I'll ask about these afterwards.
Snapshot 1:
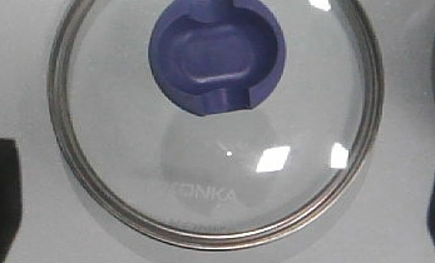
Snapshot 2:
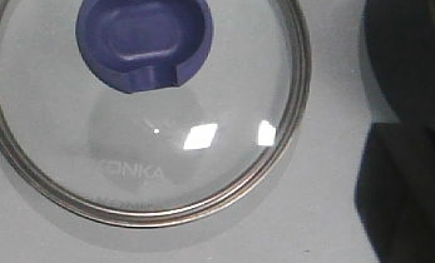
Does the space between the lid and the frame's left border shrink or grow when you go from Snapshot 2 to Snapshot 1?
grow
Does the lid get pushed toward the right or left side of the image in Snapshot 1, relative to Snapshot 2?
right
